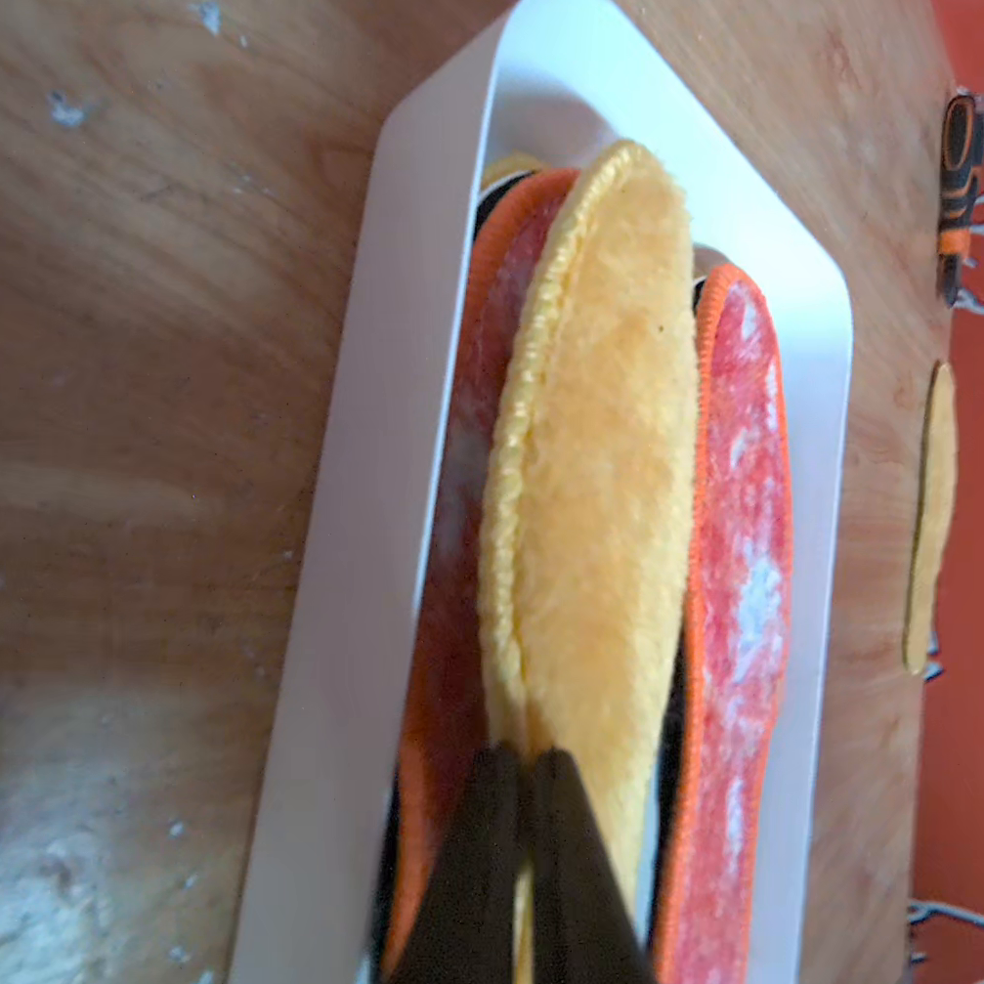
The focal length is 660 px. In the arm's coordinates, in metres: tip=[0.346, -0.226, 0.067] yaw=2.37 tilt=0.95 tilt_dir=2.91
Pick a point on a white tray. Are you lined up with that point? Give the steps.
White tray: pixel (559, 83)
Going straight down, the gripper lands at: (323, 683)
Offset right in the image ~ 0.036 m
Offset up in the image ~ 0.109 m
Image right, in the arm's axes = (cos(yaw), sin(yaw)) = (cos(2.37), sin(2.37)) = (-0.717, 0.697)
Image up, in the arm's axes = (-sin(yaw), cos(yaw)) = (-0.697, -0.717)
Move = offset right * image right + offset up * image up = 0.036 * (-0.717, 0.697) + 0.109 * (-0.697, -0.717) = (-0.102, -0.053) m
Goal = tip + move = (0.346, -0.226) + (-0.102, -0.053) = (0.244, -0.279) m
Distance to move = sqrt((-0.102)**2 + (-0.053)**2) = 0.115 m
Lined up (within 0.02 m)? 0.115 >= 0.02, so no
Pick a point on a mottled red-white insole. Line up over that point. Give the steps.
Mottled red-white insole: pixel (735, 641)
Going straight down, the gripper lands at: (323, 683)
Offset right in the image ~ 0.121 m
Offset up in the image ~ -0.019 m, after correcting for the viewing angle (in raw pixels, the point is above the landing spot)
Image right, in the arm's axes = (cos(yaw), sin(yaw)) = (cos(2.37), sin(2.37)) = (-0.717, 0.697)
Image up, in the arm's axes = (-sin(yaw), cos(yaw)) = (-0.697, -0.717)
Move = offset right * image right + offset up * image up = 0.121 * (-0.717, 0.697) + (-0.019) * (-0.697, -0.717) = (-0.074, 0.098) m
Goal = tip + move = (0.346, -0.226) + (-0.074, 0.098) = (0.272, -0.128) m
Distance to move = sqrt((-0.074)**2 + 0.098**2) = 0.123 m
Lined up before the move (within 0.02 m)? 0.123 >= 0.02, so no
